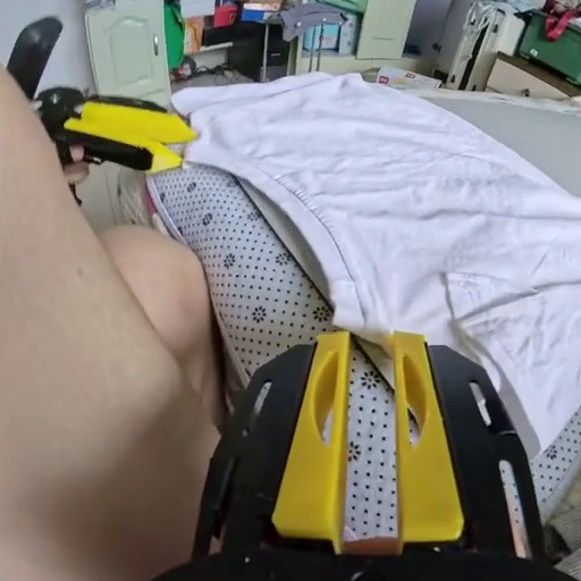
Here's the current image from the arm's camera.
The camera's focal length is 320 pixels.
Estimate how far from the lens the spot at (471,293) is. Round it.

19 cm.

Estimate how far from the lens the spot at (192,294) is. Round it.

24 cm.

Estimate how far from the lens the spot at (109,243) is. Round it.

22 cm.

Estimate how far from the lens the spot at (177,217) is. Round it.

29 cm.

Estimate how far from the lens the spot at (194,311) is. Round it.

24 cm.

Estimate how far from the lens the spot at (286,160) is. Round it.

27 cm.

